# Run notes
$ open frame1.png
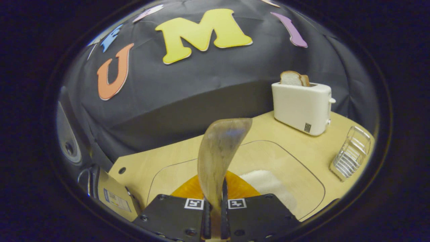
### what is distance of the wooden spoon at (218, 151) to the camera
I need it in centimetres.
7.7 centimeters

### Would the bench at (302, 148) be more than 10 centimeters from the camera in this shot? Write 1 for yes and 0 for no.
1

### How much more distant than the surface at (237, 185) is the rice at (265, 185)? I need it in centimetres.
7.6 centimeters

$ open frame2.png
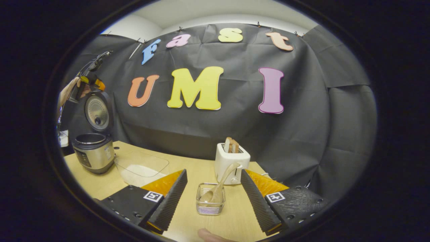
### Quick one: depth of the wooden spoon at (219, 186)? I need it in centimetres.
27.1 centimeters

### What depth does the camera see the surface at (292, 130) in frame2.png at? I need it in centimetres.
51.2 centimeters

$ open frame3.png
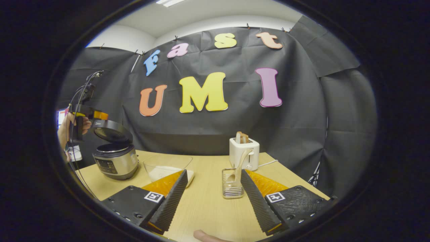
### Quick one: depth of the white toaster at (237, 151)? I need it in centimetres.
48.4 centimeters

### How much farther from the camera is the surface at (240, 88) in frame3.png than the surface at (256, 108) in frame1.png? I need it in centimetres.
18.9 centimeters

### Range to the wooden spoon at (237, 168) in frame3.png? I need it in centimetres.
34.5 centimeters

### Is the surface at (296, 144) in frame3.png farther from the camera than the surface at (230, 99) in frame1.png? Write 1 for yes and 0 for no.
1

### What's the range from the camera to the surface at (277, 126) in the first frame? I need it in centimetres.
36.1 centimeters

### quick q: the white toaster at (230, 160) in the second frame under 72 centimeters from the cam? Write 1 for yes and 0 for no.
1

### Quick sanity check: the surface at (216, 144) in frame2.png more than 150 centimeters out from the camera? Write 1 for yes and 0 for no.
0

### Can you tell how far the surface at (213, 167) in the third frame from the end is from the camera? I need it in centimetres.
7.7 centimeters

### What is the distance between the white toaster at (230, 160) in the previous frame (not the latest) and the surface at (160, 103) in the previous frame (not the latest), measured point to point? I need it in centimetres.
60.2 centimeters

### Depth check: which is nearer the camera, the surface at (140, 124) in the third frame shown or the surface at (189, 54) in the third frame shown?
The surface at (189, 54) in the third frame shown

